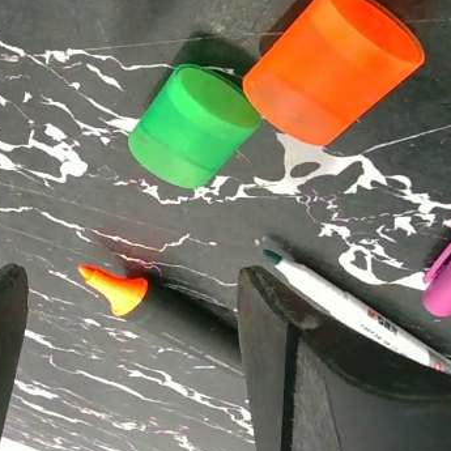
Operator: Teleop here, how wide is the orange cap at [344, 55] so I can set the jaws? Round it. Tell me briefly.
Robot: The true width of the orange cap at [344, 55] is 3cm.
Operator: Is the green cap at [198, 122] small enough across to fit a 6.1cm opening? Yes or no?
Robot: Yes
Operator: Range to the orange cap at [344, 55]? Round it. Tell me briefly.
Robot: The estimated depth of the orange cap at [344, 55] from the camera is 12cm.
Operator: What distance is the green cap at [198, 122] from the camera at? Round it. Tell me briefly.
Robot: The green cap at [198, 122] sits 14cm from the camera.
